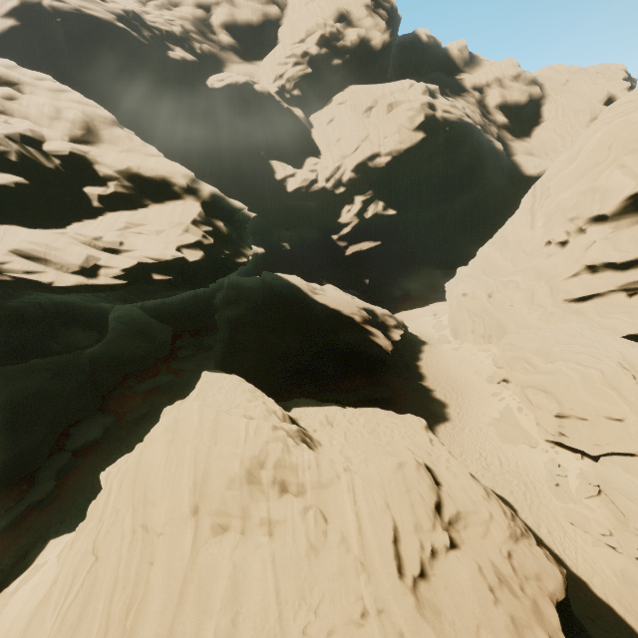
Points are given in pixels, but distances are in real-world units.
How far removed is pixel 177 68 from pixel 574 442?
264 feet

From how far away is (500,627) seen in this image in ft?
28.0

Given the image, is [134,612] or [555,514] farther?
[555,514]

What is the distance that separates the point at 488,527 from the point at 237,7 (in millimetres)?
102180

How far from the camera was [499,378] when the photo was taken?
89.8 feet

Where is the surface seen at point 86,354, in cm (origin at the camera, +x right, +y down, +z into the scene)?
(-1977, 301, 2709)

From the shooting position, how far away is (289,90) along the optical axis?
65312 mm

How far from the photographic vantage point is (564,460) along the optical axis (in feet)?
63.9

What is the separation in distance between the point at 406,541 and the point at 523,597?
3719mm

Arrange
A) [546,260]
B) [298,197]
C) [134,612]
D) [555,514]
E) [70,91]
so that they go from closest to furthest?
[134,612] < [555,514] < [70,91] < [546,260] < [298,197]

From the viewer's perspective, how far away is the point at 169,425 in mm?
11875

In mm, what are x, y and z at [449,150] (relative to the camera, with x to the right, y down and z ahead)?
(24800, -32212, 60812)

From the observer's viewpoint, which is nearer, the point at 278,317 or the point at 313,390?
the point at 313,390

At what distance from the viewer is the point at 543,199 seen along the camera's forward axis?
1278 inches

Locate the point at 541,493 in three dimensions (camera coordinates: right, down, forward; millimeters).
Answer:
(12823, 10069, 18359)

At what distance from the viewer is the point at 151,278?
57.0 ft

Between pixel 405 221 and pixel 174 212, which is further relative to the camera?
pixel 405 221

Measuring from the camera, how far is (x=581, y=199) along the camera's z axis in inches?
1016

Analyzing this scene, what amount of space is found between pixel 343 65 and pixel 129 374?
240 ft

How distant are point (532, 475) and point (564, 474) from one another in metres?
1.62

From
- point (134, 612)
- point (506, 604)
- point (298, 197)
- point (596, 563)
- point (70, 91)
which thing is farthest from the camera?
point (298, 197)

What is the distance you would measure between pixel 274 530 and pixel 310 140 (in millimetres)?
69633

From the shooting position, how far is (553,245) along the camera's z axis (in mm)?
29891
